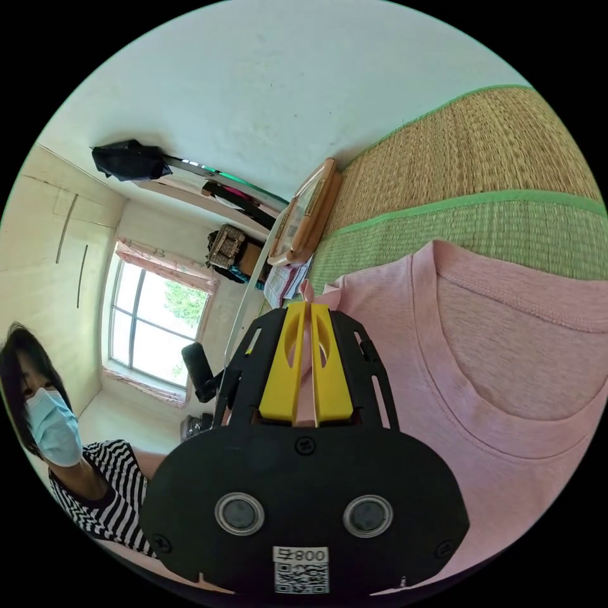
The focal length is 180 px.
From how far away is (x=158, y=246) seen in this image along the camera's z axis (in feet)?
7.723

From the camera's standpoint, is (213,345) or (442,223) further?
(213,345)

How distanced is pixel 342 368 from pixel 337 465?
41 mm

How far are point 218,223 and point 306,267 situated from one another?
7.662 feet

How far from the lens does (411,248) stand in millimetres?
199

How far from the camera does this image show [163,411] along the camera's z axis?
108.45 inches

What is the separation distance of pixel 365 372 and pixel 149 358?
13.697 feet

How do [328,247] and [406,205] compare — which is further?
[328,247]

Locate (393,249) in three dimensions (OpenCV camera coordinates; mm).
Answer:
(125, -86, 228)

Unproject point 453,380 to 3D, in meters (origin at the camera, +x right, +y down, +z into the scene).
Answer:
(0.124, 0.060, 0.111)

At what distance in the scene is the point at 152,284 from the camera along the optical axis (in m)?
2.498

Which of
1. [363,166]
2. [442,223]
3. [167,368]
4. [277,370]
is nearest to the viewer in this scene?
[277,370]

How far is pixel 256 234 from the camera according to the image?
2.106 m

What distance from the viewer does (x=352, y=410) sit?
0.197 ft

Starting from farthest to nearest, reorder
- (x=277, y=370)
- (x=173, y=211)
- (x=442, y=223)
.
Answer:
(x=173, y=211) → (x=442, y=223) → (x=277, y=370)

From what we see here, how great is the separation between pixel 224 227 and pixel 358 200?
2280 millimetres

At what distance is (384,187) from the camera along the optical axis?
28.0cm

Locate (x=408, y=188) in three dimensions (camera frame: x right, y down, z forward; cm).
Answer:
(16.7, -19.7, 22.2)

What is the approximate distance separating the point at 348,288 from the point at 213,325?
3301 millimetres

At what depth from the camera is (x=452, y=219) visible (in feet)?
0.479

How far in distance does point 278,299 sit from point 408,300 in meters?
0.507

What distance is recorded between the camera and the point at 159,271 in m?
2.479
